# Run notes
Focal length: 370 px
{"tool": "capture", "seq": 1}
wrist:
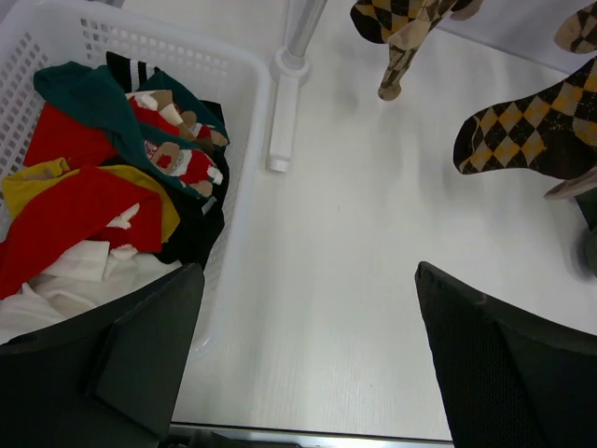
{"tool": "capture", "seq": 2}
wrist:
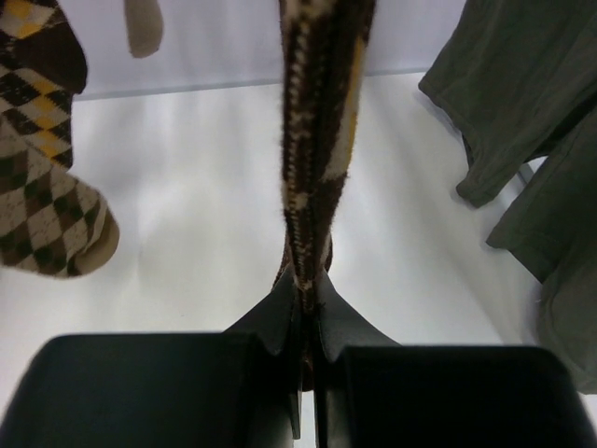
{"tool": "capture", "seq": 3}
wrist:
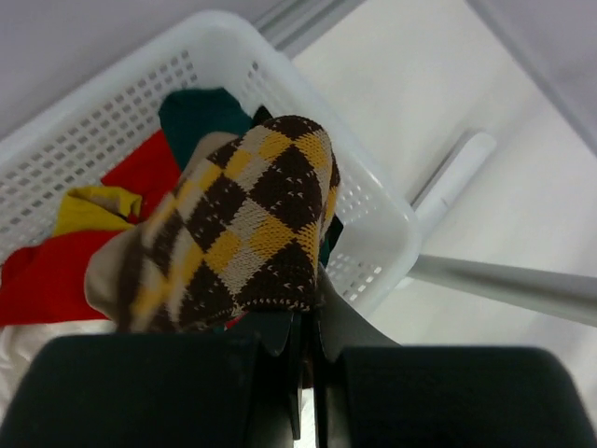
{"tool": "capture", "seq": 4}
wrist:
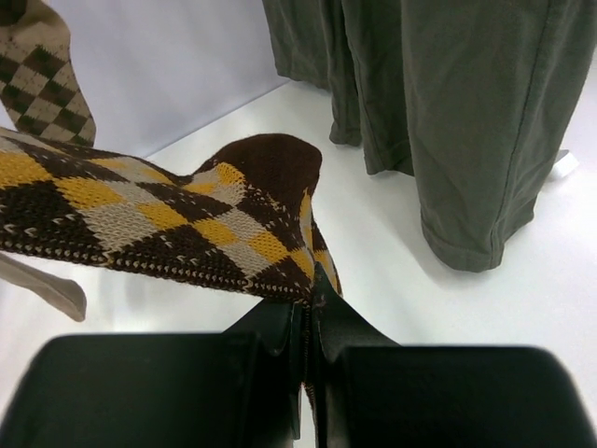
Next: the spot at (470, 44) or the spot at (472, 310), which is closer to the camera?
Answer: The spot at (470, 44).
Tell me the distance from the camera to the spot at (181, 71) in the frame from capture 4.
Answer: 53.5 centimeters.
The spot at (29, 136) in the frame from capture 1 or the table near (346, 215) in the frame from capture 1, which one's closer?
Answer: The spot at (29, 136) in the frame from capture 1.
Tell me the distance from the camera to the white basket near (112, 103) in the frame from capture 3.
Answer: 27.4 centimeters.
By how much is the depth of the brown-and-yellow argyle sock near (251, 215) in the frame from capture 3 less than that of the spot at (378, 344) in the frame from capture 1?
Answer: 33.6 centimeters.
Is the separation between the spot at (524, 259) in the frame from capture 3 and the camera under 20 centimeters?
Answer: No.
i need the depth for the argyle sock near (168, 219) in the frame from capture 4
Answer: 9.4 centimeters.
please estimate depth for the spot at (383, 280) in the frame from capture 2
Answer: 37.2 centimeters.
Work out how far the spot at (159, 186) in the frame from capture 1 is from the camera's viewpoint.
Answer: 36.9 centimeters.
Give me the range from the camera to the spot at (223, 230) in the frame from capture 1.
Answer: 36.3 centimeters.
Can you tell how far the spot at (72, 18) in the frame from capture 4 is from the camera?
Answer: 45.0 centimeters.
